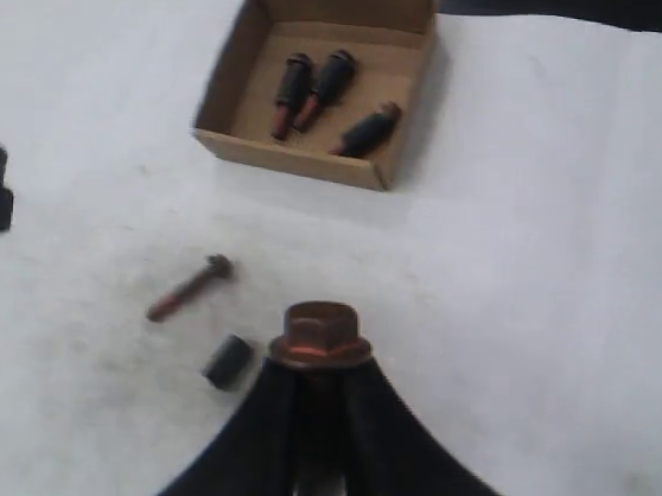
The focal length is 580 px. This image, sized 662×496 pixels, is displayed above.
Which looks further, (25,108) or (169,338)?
(25,108)

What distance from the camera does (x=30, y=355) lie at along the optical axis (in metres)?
0.45

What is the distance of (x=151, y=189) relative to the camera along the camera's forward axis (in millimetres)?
482

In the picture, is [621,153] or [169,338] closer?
[621,153]

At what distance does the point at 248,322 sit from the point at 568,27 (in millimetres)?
317

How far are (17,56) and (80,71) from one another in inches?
3.48

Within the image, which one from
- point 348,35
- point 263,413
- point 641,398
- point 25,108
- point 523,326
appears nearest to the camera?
point 263,413

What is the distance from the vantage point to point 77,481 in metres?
0.41

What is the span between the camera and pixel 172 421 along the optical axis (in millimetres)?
403

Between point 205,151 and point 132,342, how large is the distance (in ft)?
0.54

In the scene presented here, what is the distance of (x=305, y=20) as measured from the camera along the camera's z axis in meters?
0.50

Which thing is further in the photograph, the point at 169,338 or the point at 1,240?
the point at 1,240

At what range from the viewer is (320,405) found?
106mm

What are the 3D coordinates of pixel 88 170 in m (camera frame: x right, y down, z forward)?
(-0.213, -0.068, 0.507)

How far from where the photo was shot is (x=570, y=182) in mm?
391

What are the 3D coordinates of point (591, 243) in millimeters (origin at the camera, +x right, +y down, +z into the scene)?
(164, -3, 373)

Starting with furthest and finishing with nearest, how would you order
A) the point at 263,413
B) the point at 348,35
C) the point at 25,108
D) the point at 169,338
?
the point at 25,108 > the point at 348,35 > the point at 169,338 > the point at 263,413

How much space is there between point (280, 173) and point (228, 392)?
169mm

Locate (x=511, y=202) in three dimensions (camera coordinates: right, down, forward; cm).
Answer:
(12.2, -3.1, 39.7)

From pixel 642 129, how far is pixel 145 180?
1.232 ft

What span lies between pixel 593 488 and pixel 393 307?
5.94 inches

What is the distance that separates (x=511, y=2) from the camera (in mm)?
457

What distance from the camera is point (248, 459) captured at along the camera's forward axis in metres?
0.08
